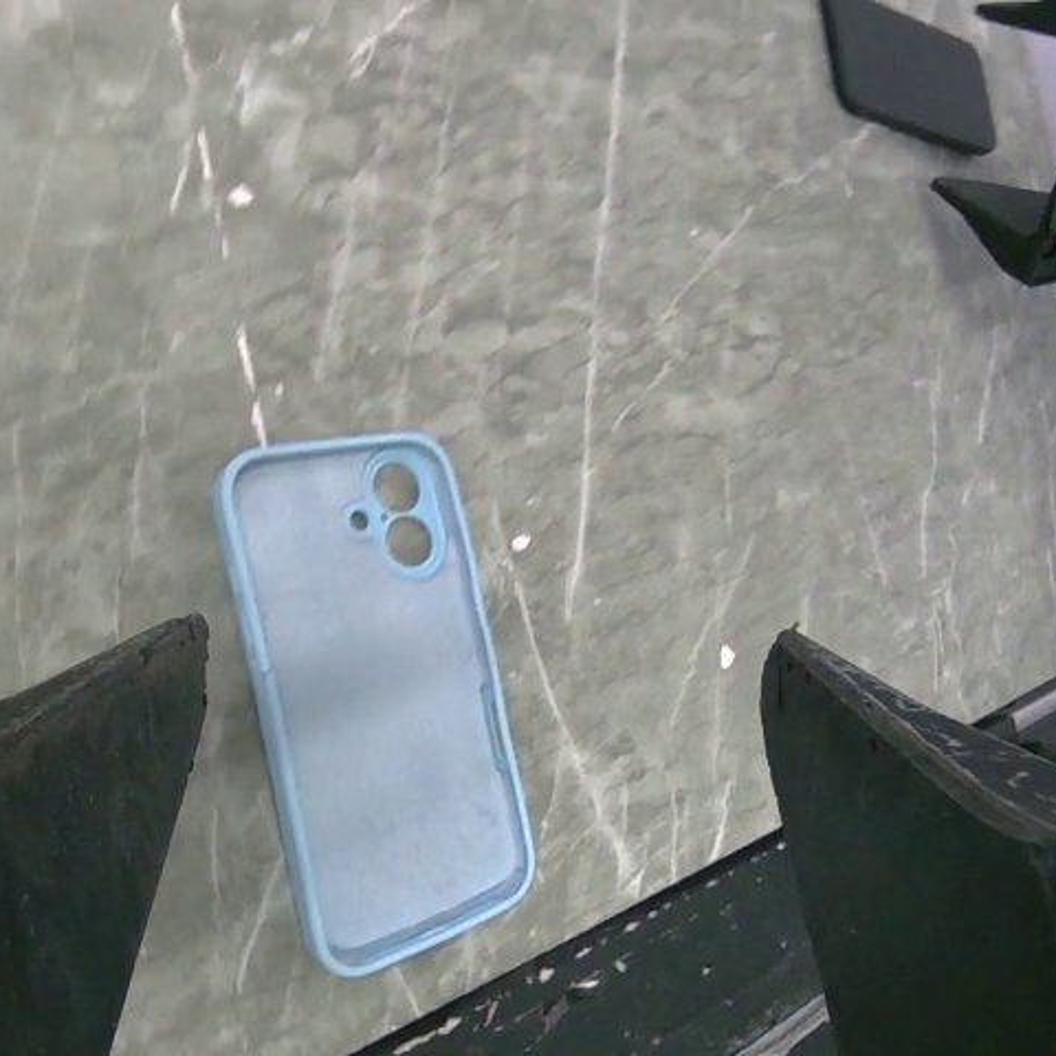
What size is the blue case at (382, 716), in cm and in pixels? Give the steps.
Physical size ≈ 15.4 cm
Opposite edges: (327, 441), (428, 946)
Size in pixels = √((428 - 327)² + (946 - 441)²) = 515 px
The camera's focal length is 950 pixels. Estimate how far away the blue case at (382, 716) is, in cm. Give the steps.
Depth = focal length · physical size / size in pixels = 950 · 15.4 / 515 = 28.4 cm
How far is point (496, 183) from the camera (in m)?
0.350
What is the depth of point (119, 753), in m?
0.117
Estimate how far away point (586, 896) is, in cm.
32.4
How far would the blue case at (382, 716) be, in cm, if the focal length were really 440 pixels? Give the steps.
Depth = focal length · physical size / size in pixels = 440 · 15.4 / 515 = 13.2 cm
